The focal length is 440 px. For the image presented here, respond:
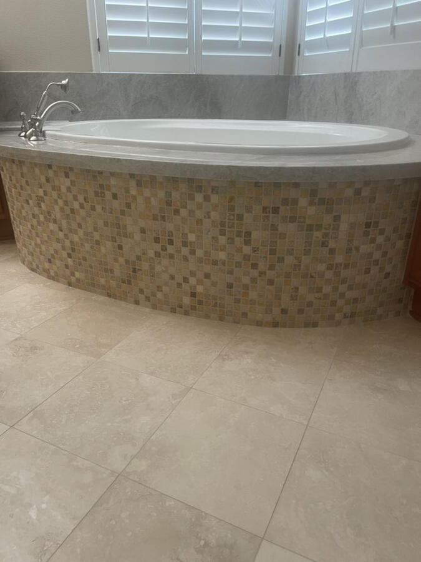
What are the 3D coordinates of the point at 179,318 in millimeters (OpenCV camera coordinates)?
(-110, 135, 1587)

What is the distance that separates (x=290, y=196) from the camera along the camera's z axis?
1340 millimetres

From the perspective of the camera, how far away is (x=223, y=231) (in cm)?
142

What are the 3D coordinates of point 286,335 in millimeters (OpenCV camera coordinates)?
(256, 181, 1487)

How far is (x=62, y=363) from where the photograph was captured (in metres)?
1.34

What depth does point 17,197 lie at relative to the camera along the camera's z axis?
1838 mm

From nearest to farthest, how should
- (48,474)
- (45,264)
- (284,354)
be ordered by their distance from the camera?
1. (48,474)
2. (284,354)
3. (45,264)

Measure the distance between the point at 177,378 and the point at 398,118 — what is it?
172 centimetres

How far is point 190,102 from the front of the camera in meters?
2.78

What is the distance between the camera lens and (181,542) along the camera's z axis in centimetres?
80

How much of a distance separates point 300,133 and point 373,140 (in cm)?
89

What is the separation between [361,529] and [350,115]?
2.19 meters

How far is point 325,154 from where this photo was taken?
146 centimetres

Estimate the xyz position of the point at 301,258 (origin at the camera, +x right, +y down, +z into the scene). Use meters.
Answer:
(0.29, -0.07, 1.42)

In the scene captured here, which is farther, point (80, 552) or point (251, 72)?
point (251, 72)

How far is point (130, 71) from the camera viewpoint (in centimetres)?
264

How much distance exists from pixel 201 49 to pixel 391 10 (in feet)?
3.64

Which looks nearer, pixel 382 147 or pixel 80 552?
pixel 80 552

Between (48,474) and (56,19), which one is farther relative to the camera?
(56,19)

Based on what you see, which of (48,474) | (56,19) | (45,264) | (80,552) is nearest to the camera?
(80,552)

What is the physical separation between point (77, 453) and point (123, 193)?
854 mm

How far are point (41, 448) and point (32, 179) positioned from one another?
109 cm

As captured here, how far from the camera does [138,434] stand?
1.06m
